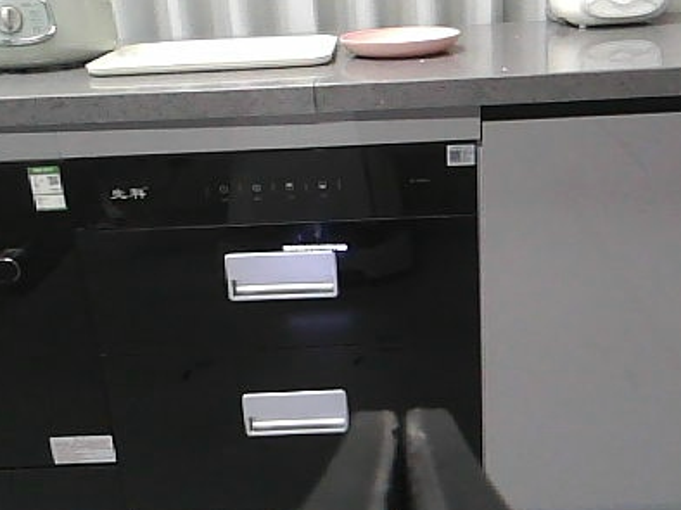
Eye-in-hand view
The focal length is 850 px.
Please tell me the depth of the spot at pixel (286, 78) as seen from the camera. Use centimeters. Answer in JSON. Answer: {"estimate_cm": 122.0}
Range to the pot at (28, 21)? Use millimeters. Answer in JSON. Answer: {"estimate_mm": 1348}
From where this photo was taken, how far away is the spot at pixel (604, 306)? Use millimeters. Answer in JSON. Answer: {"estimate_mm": 1242}
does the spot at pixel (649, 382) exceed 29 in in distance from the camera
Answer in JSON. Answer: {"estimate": true}
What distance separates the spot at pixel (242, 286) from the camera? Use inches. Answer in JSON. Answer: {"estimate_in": 50.8}
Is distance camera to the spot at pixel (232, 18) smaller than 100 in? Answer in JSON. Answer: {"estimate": true}
